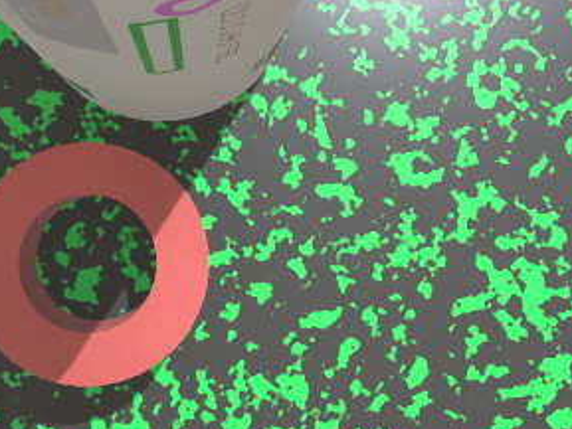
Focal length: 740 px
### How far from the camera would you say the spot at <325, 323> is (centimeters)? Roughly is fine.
Roughly 19 cm.

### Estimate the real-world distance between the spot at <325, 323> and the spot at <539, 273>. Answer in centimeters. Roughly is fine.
Roughly 6 cm.

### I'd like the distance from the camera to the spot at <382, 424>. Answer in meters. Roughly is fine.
Roughly 0.20 m.

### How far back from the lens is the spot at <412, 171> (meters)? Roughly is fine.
Roughly 0.20 m.

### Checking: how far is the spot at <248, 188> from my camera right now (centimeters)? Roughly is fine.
Roughly 19 cm.

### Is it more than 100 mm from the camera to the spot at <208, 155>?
Yes.

